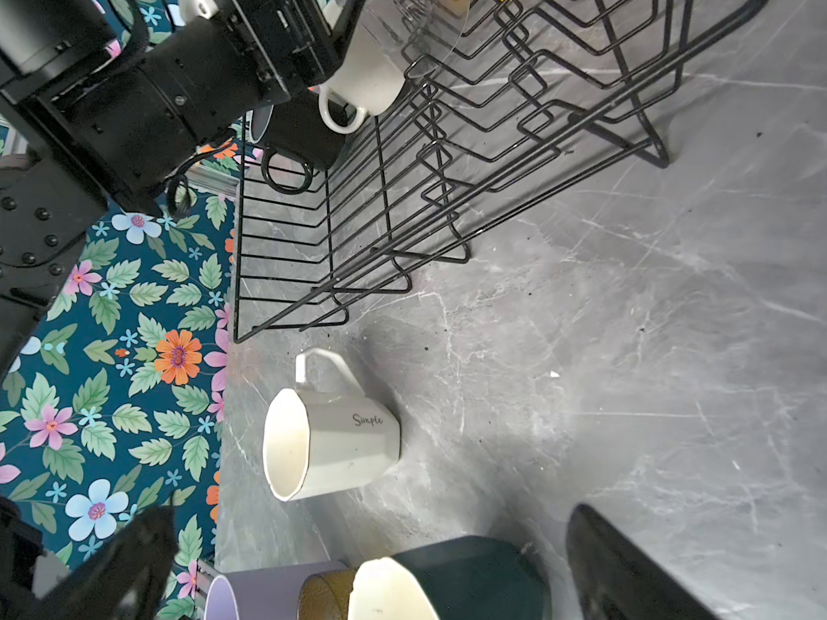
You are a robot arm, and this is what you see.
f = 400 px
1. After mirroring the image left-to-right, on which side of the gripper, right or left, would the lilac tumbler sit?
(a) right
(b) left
(a)
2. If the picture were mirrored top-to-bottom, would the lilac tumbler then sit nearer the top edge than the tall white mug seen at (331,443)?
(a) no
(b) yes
(b)
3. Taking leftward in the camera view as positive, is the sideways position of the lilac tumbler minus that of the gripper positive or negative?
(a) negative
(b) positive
(b)
